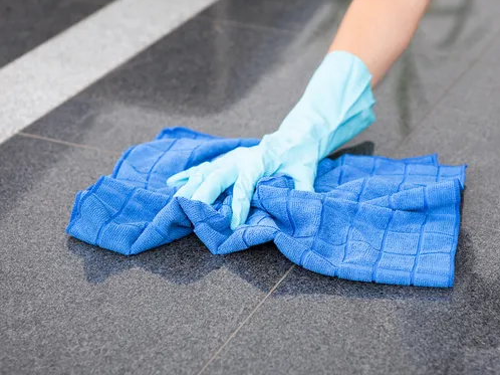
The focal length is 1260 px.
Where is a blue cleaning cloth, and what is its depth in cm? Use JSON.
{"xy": [299, 224], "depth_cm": 136.5}
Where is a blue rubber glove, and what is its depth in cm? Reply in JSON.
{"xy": [292, 140], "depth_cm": 145.4}
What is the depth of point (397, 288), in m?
1.316
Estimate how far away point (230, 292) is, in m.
1.317
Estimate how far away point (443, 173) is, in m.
1.465
